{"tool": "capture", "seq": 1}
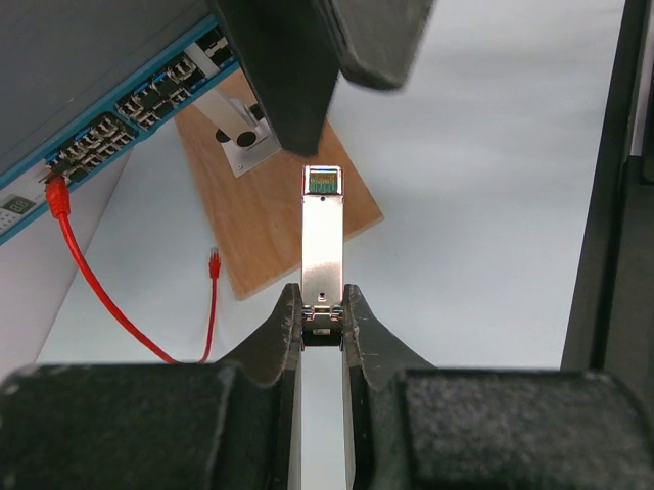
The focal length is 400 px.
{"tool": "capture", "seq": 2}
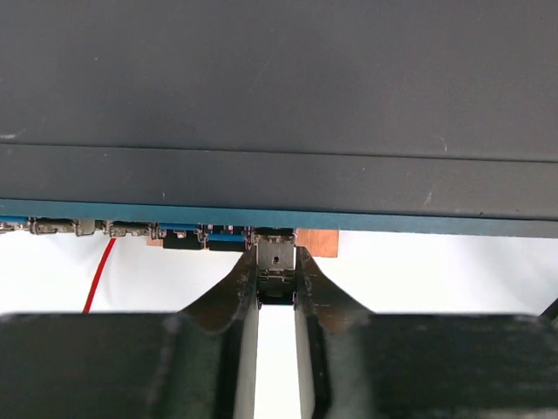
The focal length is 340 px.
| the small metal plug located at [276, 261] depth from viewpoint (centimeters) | 12.5 |
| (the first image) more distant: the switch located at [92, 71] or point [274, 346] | switch located at [92, 71] |
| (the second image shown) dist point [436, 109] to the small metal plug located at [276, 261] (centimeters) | 7.1 |
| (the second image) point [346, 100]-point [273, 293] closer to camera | point [346, 100] |
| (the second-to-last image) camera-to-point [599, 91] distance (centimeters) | 46.8 |
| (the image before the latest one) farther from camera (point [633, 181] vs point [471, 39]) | point [471, 39] |
